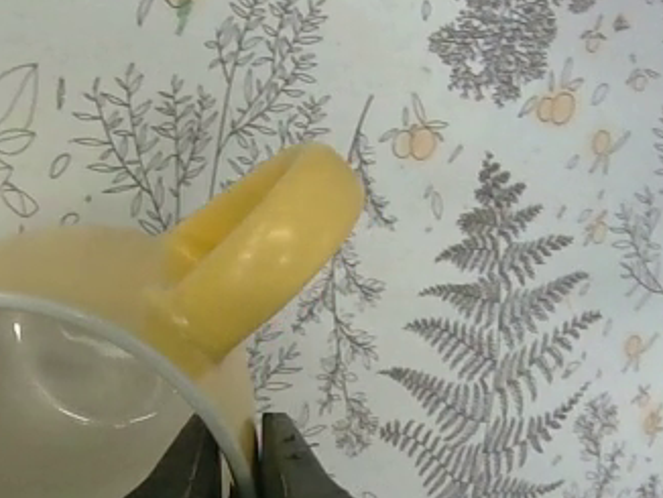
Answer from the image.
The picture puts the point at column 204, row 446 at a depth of 11.9 centimetres.
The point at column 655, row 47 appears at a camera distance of 31.4 centimetres.
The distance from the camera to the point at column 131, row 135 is 22.1 centimetres.
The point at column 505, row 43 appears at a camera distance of 28.0 centimetres.
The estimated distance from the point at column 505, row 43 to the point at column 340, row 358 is 11.8 centimetres.
